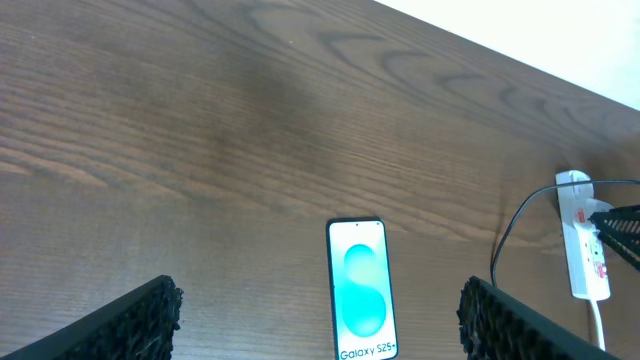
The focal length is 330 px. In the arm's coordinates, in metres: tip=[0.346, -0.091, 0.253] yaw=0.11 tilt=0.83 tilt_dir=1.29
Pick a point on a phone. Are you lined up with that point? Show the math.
Phone: at (365, 338)
Where the gripper would land if lowered vertically: (220, 281)
Offset right in the picture: about 0.160 m
Offset up in the picture: about -0.059 m
Picture right, in the arm's axes = (cos(yaw), sin(yaw)) = (cos(0.11), sin(0.11)) = (0.994, 0.110)
Picture up, in the arm's axes = (-sin(yaw), cos(yaw)) = (-0.110, 0.994)
Move = offset right * picture right + offset up * picture up = 0.160 * (0.994, 0.110) + (-0.059) * (-0.110, 0.994) = (0.166, -0.041) m
New position = tip + move = (0.346, -0.091) + (0.166, -0.041) = (0.512, -0.132) m
Length of the move = sqrt(0.166^2 + (-0.041)^2) = 0.171 m
Lined up (within 0.02 m)? 0.171 >= 0.02, so no
